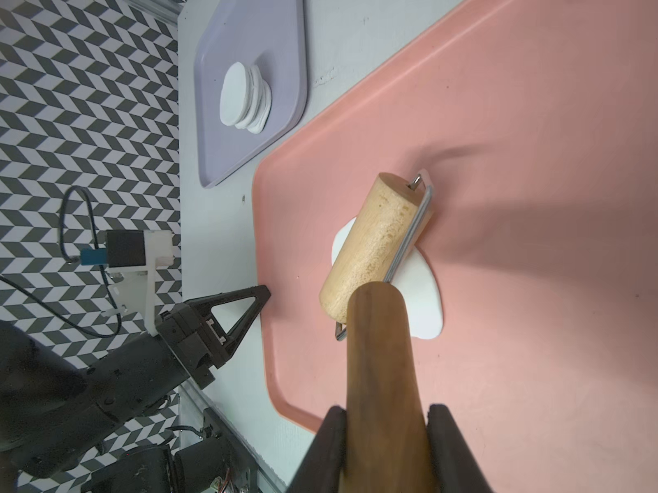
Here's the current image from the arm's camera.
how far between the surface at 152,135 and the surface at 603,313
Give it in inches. 31.3
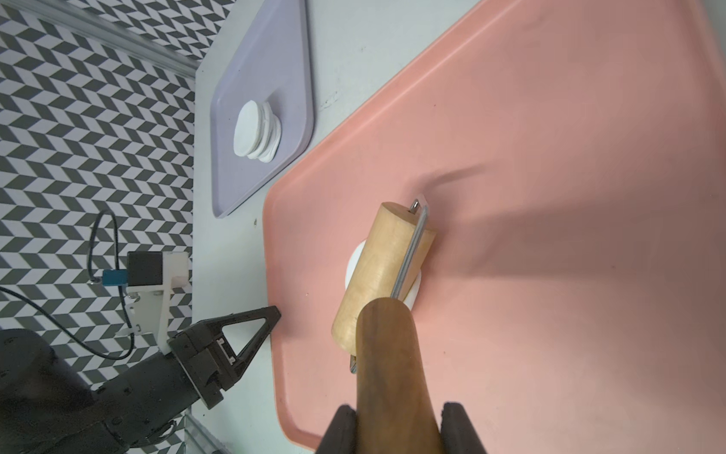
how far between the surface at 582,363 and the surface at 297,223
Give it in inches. 11.0
